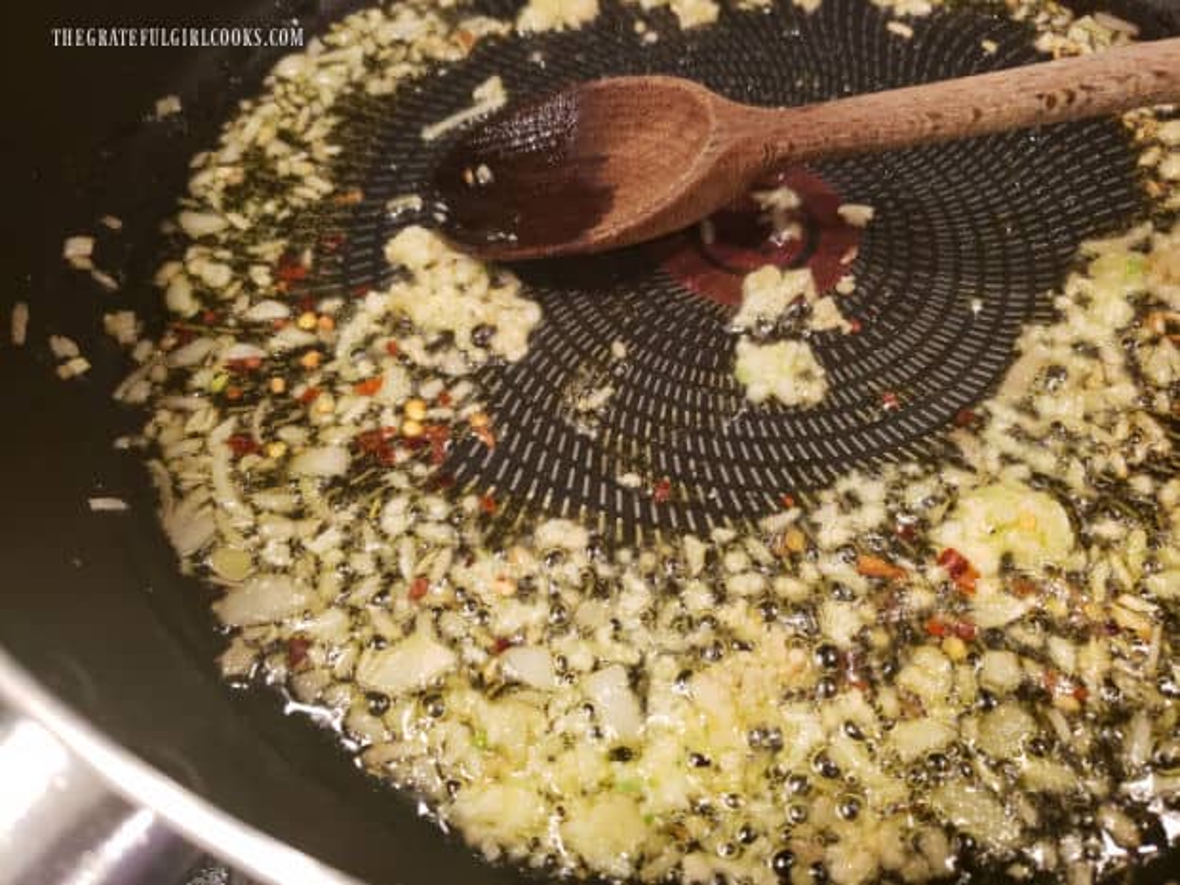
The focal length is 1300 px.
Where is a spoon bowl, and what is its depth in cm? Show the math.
Position in the image: (577, 166)
Edges: (446, 214), (716, 117)
Size in the image = sqrt((716 - 446)^2 + (214 - 117)^2) = 287 px
Physical size: about 7.2 cm
Depth = focal length * physical size / size in the image = 1300 * 7.2 / 287 = 32.6 cm
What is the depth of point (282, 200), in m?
0.34
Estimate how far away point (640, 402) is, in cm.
30.7
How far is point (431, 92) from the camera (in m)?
0.37
